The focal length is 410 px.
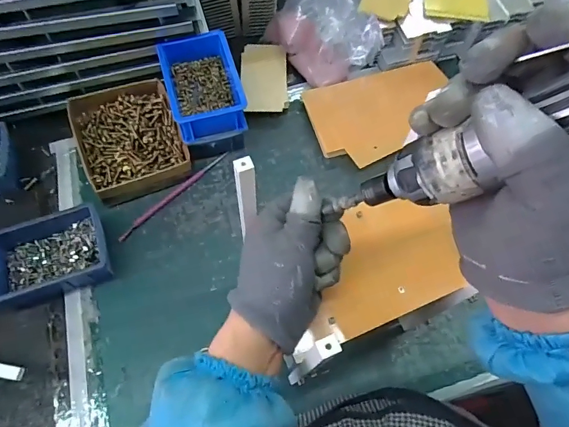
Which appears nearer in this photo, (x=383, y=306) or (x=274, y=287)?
(x=274, y=287)

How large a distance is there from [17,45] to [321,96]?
0.445 meters

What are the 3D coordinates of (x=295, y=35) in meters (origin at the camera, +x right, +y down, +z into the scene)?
(0.018, -0.289, 0.670)

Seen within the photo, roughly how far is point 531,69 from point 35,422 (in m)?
0.572

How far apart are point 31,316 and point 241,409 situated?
40.2cm

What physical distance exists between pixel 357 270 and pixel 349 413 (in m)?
0.166

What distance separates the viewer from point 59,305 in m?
0.525

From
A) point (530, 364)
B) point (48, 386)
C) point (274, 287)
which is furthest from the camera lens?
point (48, 386)

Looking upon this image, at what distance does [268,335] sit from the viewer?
289 mm

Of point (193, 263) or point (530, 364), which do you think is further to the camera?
point (193, 263)

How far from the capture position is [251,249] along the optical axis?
0.304m

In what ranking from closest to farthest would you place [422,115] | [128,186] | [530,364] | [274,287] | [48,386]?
[422,115]
[530,364]
[274,287]
[48,386]
[128,186]

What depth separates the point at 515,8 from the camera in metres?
0.679

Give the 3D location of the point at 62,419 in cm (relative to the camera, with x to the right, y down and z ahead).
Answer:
(-25.5, 23.7, 46.6)

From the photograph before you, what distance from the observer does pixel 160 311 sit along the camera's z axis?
1.736 feet

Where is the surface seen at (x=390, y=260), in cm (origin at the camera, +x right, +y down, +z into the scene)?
(12.7, 5.6, 49.6)

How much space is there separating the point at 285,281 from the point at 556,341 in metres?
0.160

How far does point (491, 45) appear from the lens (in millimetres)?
187

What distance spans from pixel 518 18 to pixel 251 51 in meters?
0.439

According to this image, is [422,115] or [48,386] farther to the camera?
[48,386]

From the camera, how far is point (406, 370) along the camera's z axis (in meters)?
0.508

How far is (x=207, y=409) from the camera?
251 mm

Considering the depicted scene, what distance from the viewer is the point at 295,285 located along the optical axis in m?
0.289
